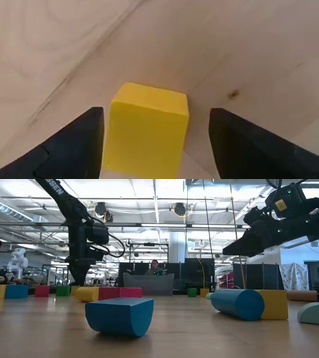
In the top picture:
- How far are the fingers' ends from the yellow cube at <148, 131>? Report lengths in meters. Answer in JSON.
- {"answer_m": 0.004}
